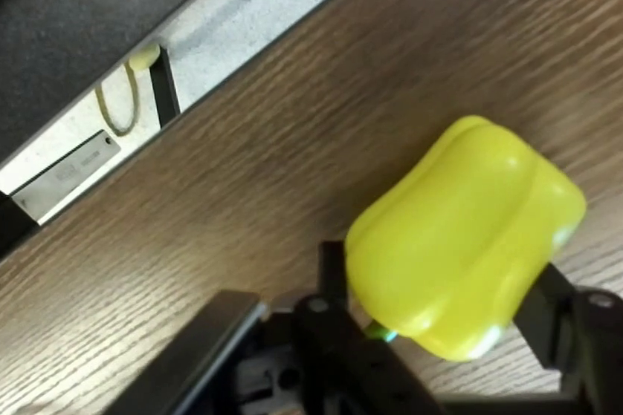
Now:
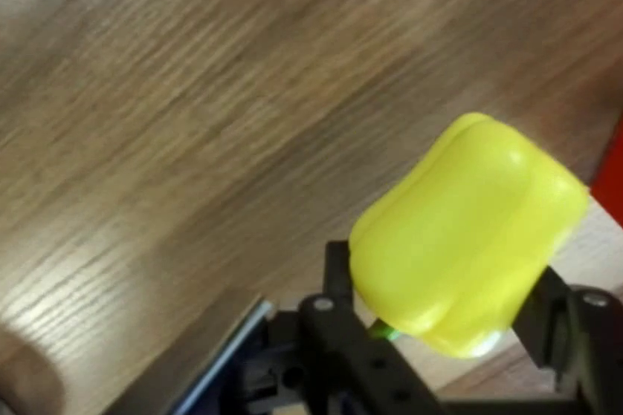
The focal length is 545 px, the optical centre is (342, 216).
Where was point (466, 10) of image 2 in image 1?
out of view
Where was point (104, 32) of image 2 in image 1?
[279, 185]
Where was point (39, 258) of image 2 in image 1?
hidden
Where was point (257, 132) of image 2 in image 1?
hidden
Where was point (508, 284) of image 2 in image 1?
moved
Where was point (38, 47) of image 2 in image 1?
[204, 195]
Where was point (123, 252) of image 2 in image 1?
hidden
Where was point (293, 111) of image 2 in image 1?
hidden
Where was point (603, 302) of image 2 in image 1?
on the gripper
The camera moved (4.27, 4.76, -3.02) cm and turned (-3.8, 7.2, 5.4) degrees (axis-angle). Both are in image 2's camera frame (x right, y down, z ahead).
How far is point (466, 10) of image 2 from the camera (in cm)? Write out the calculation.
In image 1: out of view, so can't triangulate
Estimated depth ~ 20.3 cm
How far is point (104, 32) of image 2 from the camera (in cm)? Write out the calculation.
In image 1: (279, 185)
Lens distortion: small
Corrected for the turn = (279, 185) rotated by (3.8, -7.2, -5.4) degrees = (203, 157)
Disparity in y = 157 - 32 = 125 px
Pixels from centre = 157 - 216 = -59 px
Depth = (focal length * move down - pixels from centre * move ahead) / disparity = (545 * 4.76 - (-59) * (-3.02)) / 125 = (2594.2 - 178.18) / 125 = 2416.02 / 125 = 19.3 cm
